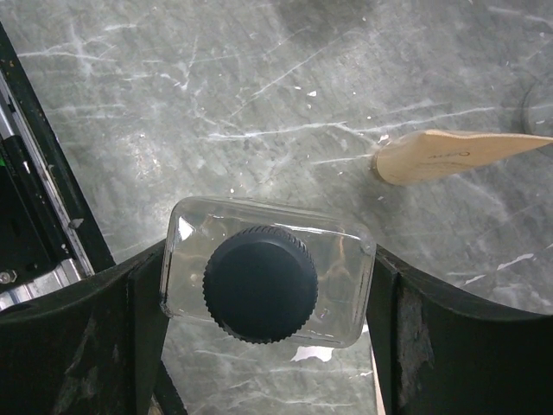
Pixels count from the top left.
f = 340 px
The nearer to the camera, of the surface at 446,263 and the surface at 285,270, is the surface at 285,270.
The nearer to the camera, of the surface at 159,388 and the surface at 296,227, is the surface at 296,227.
The nearer to the camera, of the surface at 206,296 and the surface at 484,54, is the surface at 206,296.
The z-distance from the camera to the surface at 463,162 is 16.7 cm.
Between the surface at 484,54 and the surface at 296,227, the distance is 24.4 cm.
